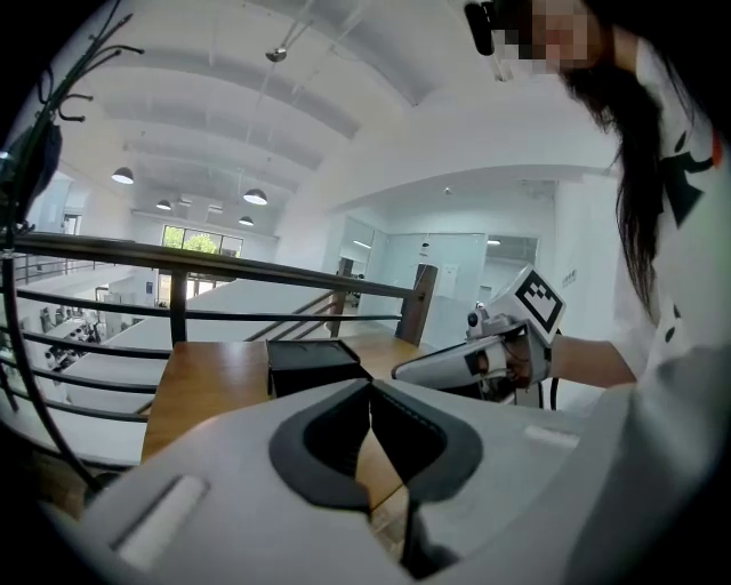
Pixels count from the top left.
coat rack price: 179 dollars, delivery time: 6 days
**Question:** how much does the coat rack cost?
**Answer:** the coat rack costs 179 dollars.

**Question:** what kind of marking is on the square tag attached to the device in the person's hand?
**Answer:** it has a blocky black and white pattern, like a fiducial marker.

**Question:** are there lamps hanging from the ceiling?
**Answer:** yes, there are a few.

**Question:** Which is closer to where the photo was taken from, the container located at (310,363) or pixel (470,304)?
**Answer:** The container located at (310,363).

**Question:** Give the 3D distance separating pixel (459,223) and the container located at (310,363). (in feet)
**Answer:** 11.7 feet.

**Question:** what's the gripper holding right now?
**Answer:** it isn't holding anything, its jaws look empty.

